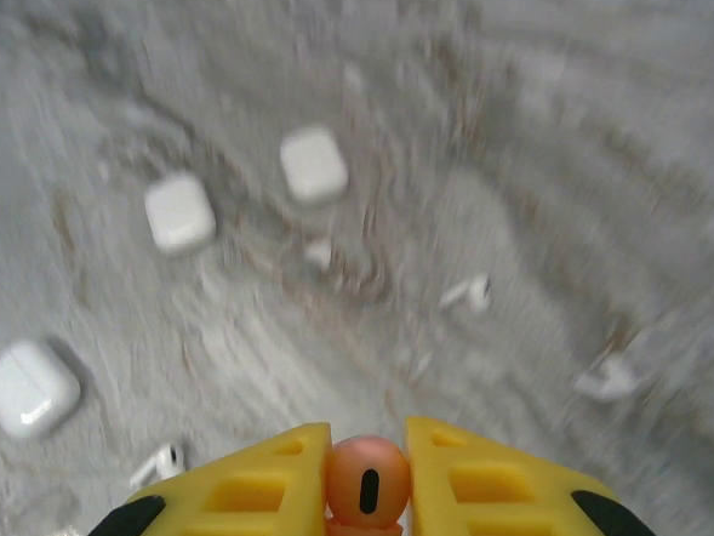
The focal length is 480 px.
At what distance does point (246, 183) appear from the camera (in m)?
0.37

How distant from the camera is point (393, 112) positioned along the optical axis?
390 mm

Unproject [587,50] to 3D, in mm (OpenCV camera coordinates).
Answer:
(202, -191, 408)

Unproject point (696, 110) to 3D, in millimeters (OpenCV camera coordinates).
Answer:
(268, -124, 365)

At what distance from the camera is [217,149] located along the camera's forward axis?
386mm

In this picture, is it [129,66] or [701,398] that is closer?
[701,398]

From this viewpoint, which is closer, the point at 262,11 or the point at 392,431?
the point at 392,431

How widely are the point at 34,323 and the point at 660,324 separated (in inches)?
16.14

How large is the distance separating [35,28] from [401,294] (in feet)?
1.58

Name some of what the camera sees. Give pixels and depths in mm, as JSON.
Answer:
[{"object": "loose orange-red earbud", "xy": [367, 480], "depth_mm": 79}]

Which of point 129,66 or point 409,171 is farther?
point 129,66

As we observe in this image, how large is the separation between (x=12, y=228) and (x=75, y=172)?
0.06 meters

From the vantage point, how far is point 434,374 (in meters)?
0.29

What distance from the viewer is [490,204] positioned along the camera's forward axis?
1.115 ft

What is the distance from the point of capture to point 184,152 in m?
0.39

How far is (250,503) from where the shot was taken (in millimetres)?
73

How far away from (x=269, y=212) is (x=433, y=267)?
0.13 m

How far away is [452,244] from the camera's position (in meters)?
0.33
